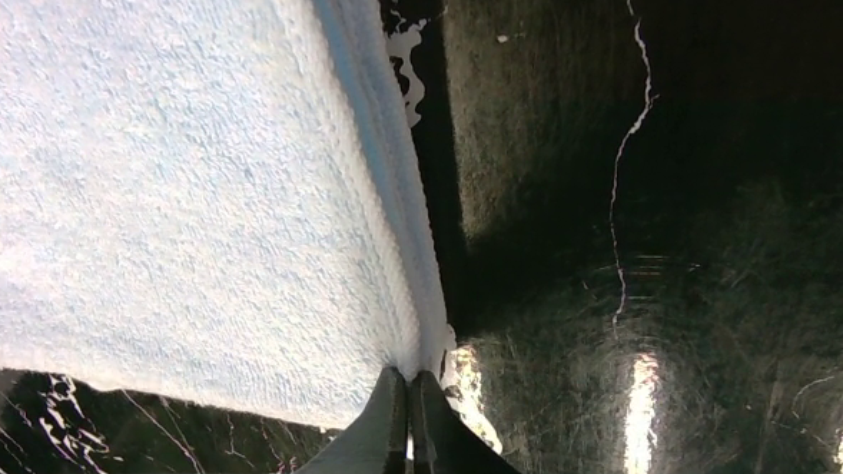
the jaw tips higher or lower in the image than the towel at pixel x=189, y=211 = Lower.
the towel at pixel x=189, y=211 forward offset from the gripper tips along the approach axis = 24 millimeters.
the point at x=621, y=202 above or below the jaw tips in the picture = Above.
